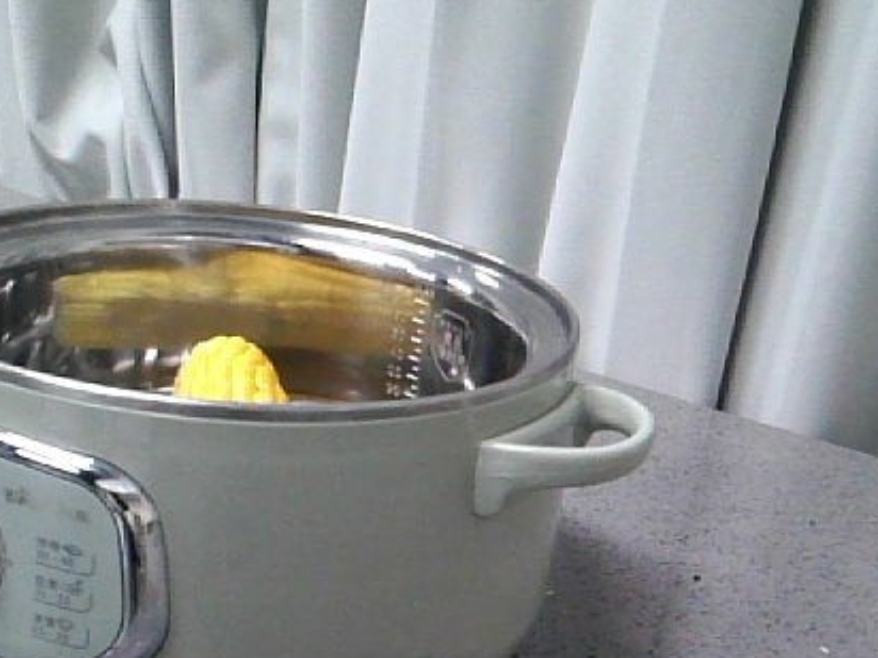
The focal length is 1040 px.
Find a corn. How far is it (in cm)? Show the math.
Position in the image: (224, 367)
Edges: (180, 369), (273, 369)
Size in pixels = 273 - 180 = 93 px
Physical size ≈ 3.9 cm
Depth = focal length · physical size / size in pixels = 1040 · 3.9 / 93 = 43.6 cm
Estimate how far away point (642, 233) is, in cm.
69.1
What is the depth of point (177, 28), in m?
0.84
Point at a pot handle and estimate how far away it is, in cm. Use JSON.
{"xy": [518, 458], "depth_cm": 30.6}
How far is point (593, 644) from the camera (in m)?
0.44
